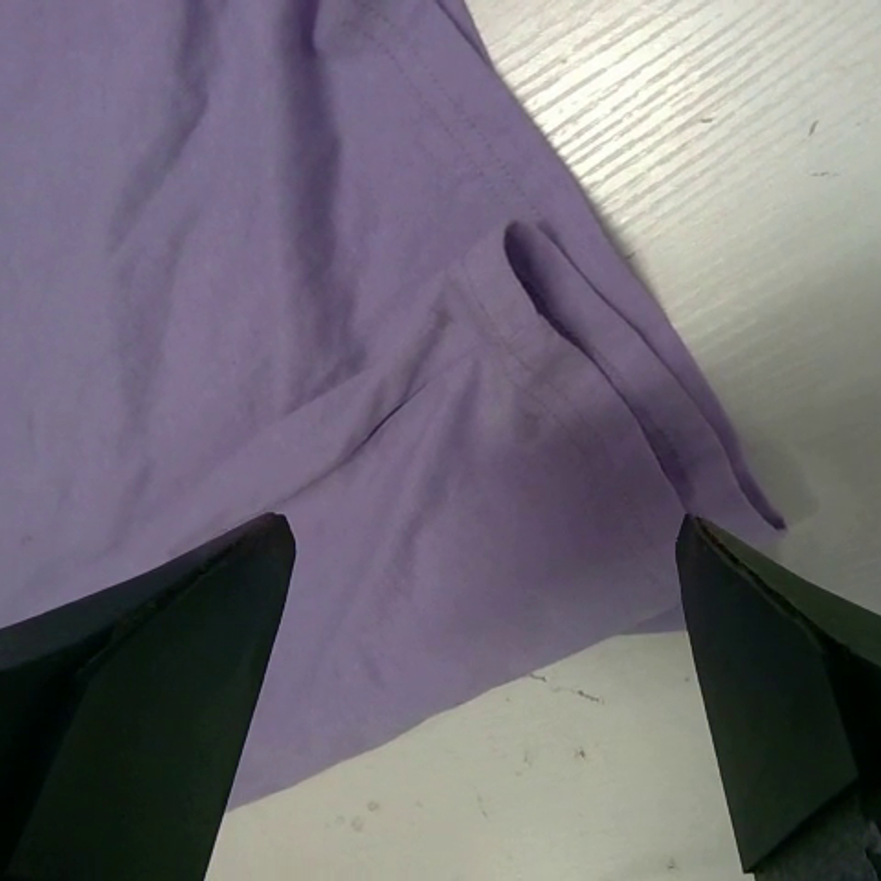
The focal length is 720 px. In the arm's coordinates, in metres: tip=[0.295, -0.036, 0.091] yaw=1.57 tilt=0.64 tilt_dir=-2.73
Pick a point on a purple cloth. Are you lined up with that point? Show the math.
Purple cloth: at (267, 257)
Spot straight below the gripper: (564, 435)
Gap right in the image ≈ -0.099 m
Gap up in the image ≈ 0.050 m
Image right, in the arm's axes = (cos(yaw), sin(yaw)) = (cos(1.57), sin(1.57)) = (0.001, 1.000)
Image up, in the arm's axes = (-sin(yaw), cos(yaw)) = (-1.000, 0.001)
Move = gap right × image right + gap up × image up = -0.099 × (0.001, 1.000) + 0.050 × (-1.000, 0.001) = (-0.050, -0.099) m
Goal = tip + move = (0.295, -0.036) + (-0.050, -0.099) = (0.245, -0.135) m
Distance to move = √((-0.050)² + (-0.099)²) = 0.111 m
Lined up (within 0.02 m)? 0.111 ≥ 0.02, so no
